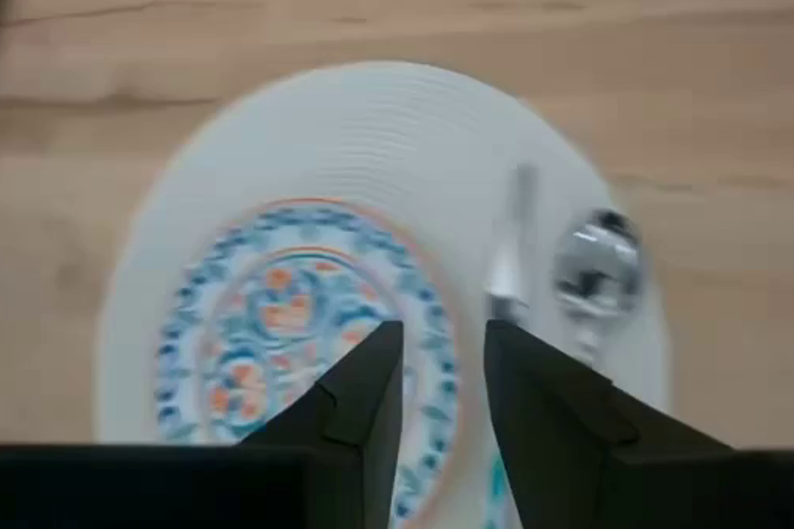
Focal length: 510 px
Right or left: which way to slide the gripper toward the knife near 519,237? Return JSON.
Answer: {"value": "right"}
